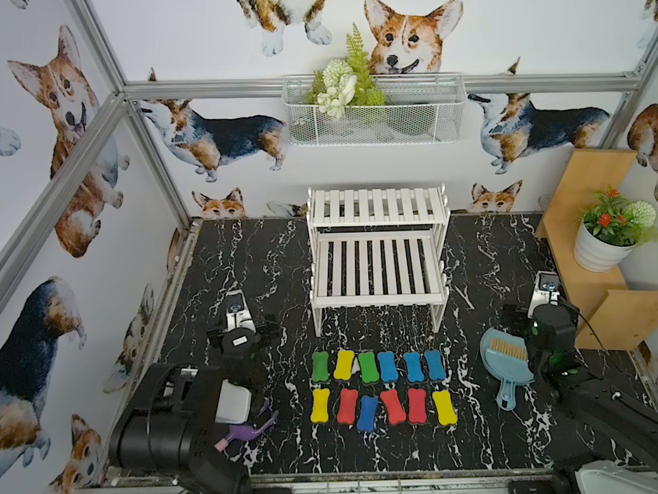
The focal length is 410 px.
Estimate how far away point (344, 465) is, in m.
0.805
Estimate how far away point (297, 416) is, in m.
0.867
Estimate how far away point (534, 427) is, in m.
0.851
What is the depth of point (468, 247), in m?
1.173
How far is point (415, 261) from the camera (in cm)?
97.3
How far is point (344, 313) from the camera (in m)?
1.033
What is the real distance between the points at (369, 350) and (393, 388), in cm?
10.5
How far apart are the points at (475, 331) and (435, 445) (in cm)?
28.9
